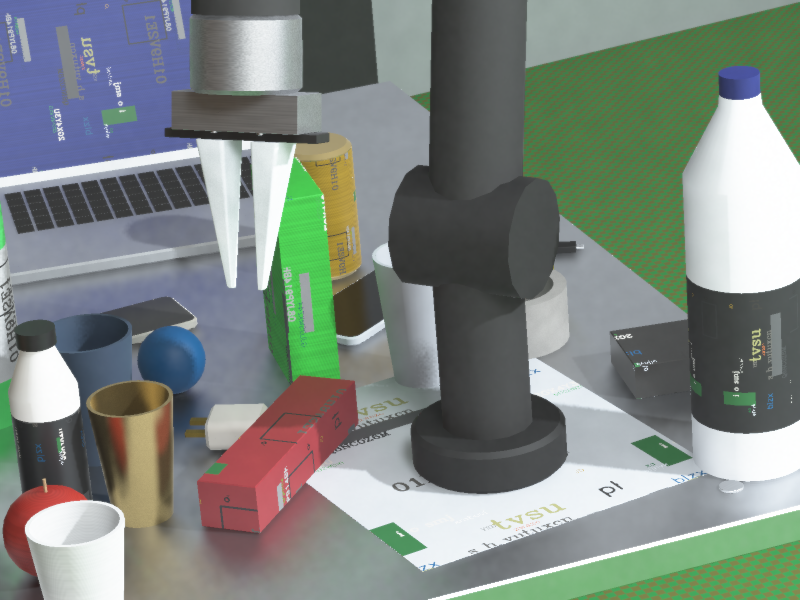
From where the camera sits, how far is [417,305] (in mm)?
2340

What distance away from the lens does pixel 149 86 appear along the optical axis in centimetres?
289.3

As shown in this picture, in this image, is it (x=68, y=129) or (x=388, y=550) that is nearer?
(x=388, y=550)

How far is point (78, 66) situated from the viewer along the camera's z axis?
2882 millimetres

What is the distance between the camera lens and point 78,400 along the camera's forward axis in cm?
216.0

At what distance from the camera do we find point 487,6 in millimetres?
2095

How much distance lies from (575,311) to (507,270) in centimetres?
39.3

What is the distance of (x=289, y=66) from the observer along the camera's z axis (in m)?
1.829

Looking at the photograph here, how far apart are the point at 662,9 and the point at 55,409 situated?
11.384 ft

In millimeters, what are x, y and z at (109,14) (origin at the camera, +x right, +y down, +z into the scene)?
(-292, -287, 2894)

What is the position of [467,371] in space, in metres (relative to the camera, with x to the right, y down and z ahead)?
(0.051, 0.054, 2.178)

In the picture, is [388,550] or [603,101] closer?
[388,550]

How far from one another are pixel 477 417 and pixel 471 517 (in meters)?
0.081

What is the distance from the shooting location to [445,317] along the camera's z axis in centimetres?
217.1

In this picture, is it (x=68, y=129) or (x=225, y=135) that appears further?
(x=68, y=129)

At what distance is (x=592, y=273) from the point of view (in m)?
2.574

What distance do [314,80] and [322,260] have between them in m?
2.465
